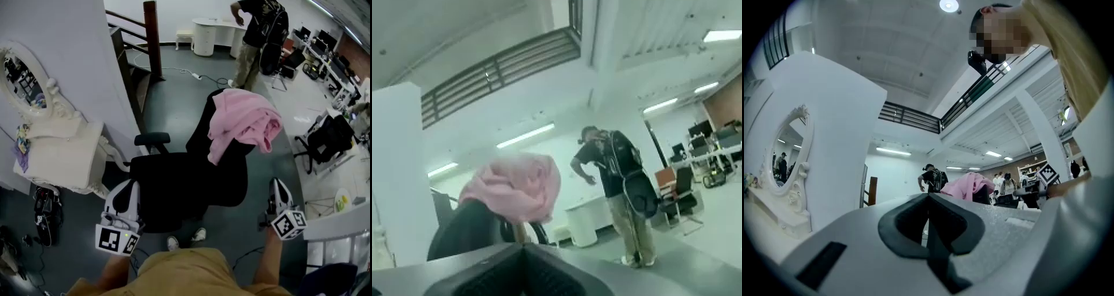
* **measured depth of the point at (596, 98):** 340 cm
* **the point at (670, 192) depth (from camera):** 297 cm
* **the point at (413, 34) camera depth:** 306 cm
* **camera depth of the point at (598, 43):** 203 cm
